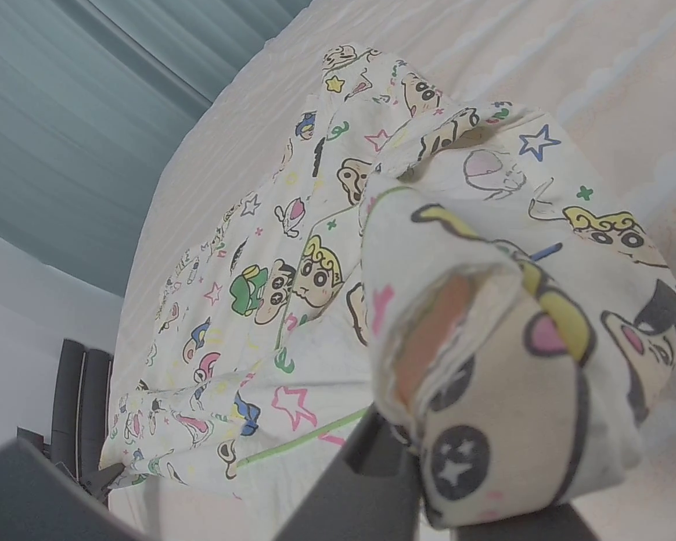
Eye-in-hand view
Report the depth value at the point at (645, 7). Approximately 8.6 centimeters.
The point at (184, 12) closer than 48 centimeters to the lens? Nope
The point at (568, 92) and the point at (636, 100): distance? Around 4.4 centimeters, point to point.
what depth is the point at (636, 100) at It's roughly 9.3 centimeters from the lens.
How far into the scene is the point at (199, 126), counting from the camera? Around 108.2 centimeters.
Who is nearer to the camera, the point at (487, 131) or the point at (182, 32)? The point at (487, 131) is nearer the lens.
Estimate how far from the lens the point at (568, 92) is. The point at (568, 92) sits about 12.7 centimeters away.
